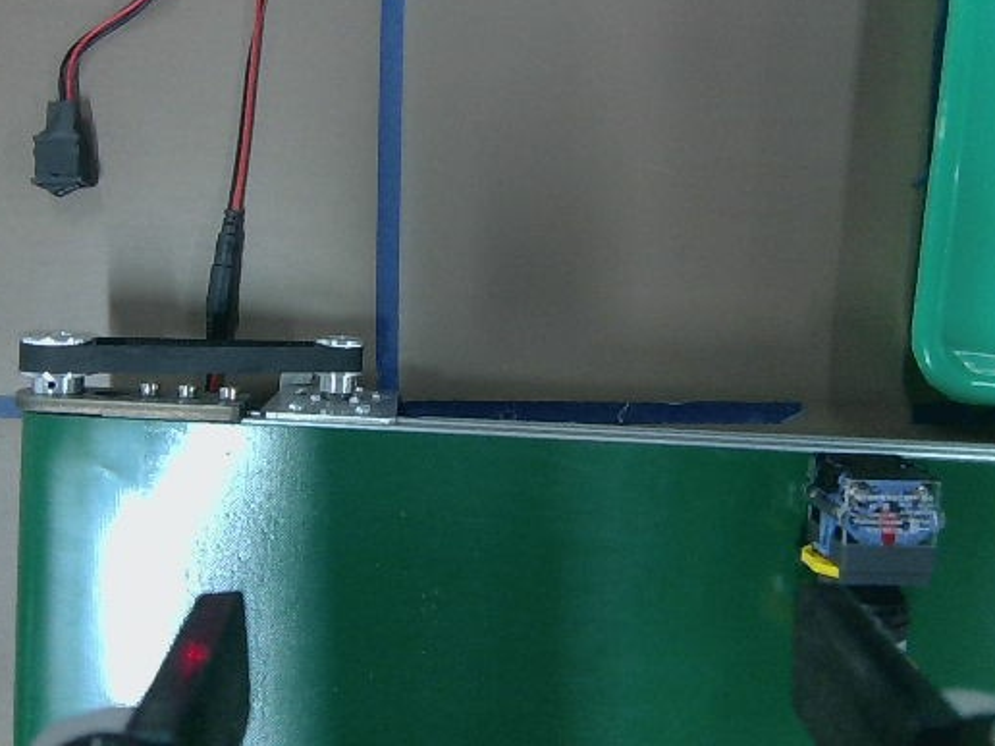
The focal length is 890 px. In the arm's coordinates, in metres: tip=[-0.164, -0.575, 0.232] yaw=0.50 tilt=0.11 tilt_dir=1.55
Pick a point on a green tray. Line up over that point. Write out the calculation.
Green tray: at (984, 307)
Where the gripper would land: (457, 440)
Error right in the image ≈ 0.240 m
Error up in the image ≈ 0.039 m
Image right, in the arm's axes = (cos(yaw), sin(yaw)) = (cos(0.50), sin(0.50)) = (0.878, 0.479)
Image up, in the arm's axes = (-sin(yaw), cos(yaw)) = (-0.479, 0.878)
Move = error right × image right + error up × image up = 0.240 × (0.878, 0.479) + 0.039 × (-0.479, 0.878) = (0.192, 0.149) m
Goal = tip + move = (-0.164, -0.575) + (0.192, 0.149) = (0.028, -0.426) m
Distance to move = √(0.192² + 0.149²) = 0.243 m
Lined up before moving (within 0.02 m)? 0.243 ≥ 0.02, so no
